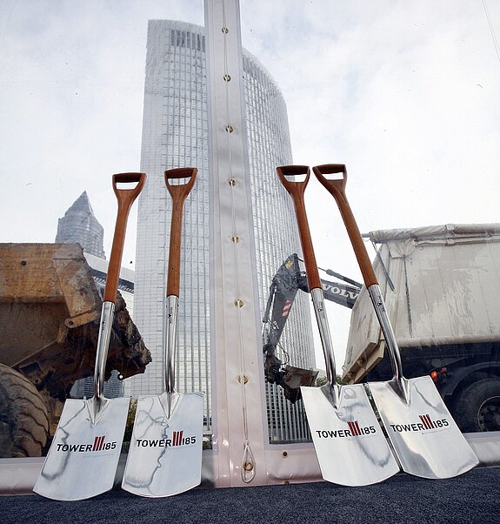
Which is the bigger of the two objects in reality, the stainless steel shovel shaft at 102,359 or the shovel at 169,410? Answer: The shovel is larger.
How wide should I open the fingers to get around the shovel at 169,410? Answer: Close to 0.17 m.
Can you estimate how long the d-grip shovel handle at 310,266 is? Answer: Estimated 0.78 m.
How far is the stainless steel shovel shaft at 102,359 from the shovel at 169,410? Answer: About 0.25 m apart.
